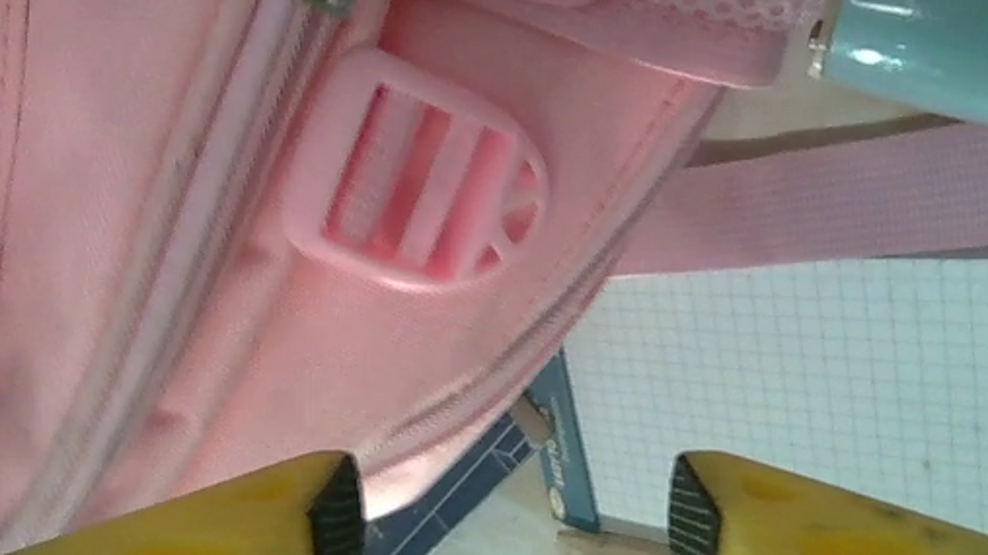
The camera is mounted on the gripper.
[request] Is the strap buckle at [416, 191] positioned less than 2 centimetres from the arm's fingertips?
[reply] nope
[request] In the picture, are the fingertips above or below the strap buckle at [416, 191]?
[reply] below
